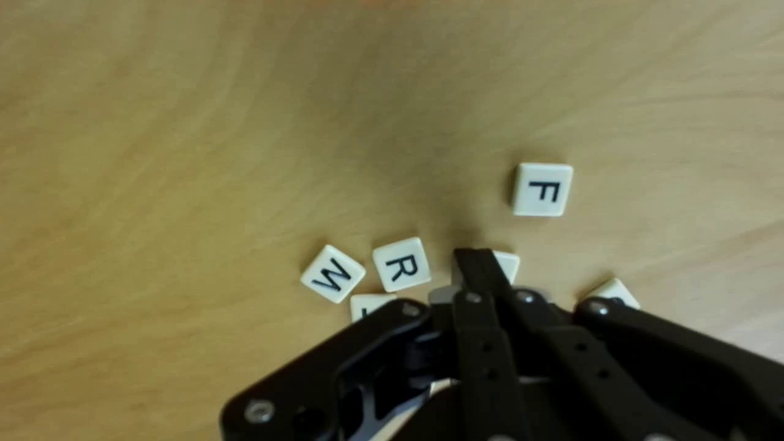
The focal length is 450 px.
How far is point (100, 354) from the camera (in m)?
0.186
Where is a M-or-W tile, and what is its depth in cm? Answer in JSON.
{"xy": [332, 273], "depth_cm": 16.7}
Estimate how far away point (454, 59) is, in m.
0.140
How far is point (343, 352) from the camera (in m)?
0.103
